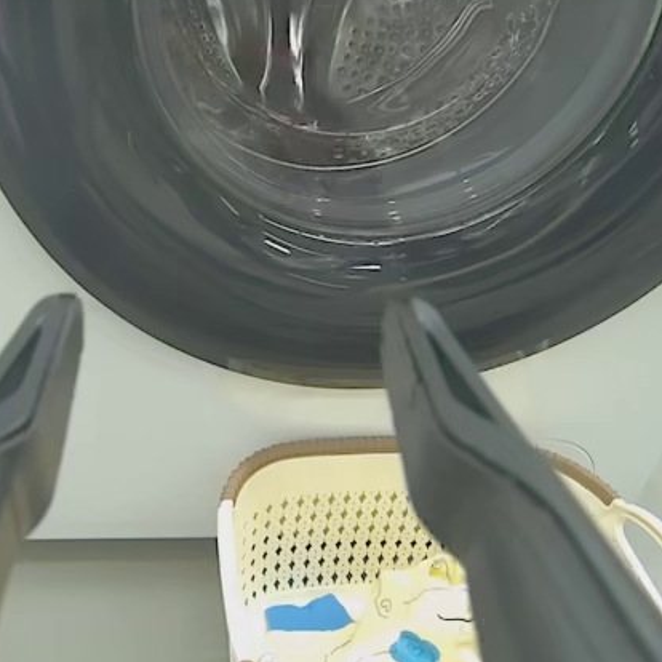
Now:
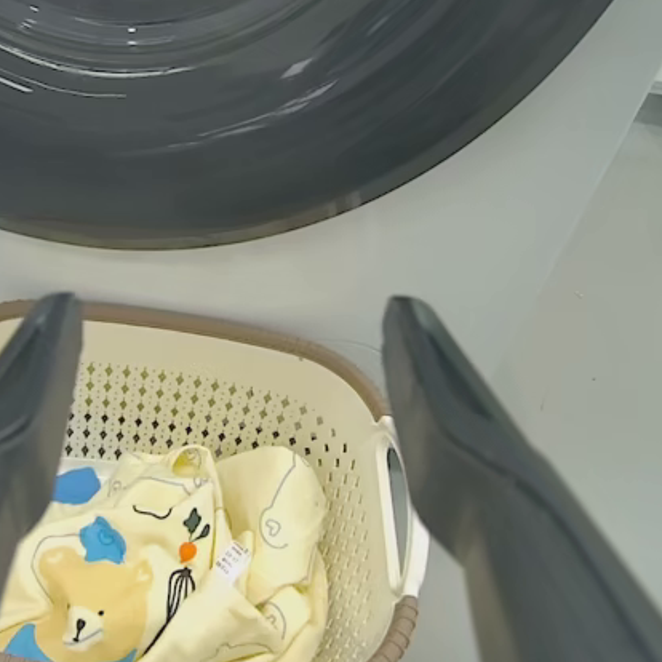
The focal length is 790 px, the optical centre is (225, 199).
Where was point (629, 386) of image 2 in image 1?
out of view
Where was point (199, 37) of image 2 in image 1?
[443, 206]
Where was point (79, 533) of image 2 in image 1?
[389, 650]
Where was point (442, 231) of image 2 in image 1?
[629, 334]
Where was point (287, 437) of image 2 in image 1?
hidden
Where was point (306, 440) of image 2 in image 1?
hidden
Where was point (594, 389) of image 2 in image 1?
out of view
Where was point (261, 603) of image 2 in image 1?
out of view
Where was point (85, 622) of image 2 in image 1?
out of view
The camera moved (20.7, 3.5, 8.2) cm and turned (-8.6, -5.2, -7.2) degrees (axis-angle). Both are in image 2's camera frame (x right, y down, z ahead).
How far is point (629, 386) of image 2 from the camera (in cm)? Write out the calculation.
Match in image 1: out of view, so can't triangulate
Depth ≈ 74.1 cm
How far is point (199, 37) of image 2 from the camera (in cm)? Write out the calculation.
Match in image 1: (443, 206)
Lens distortion: small
Corrected for the turn = (443, 206) rotated by (8.6, 5.2, 7.2) degrees = (529, 118)
Shift in x = 529 - 199 = 330 px
Pixels from centre = 529 - 225 = 304 px
Depth = (focal length × move right - pixels from centre × move ahead) / shift = (790 × 20.7 - 304 × 8.2) / 330 = (16353 - 2492.8) / 330 = 13860.2 / 330 = 42.0 cm
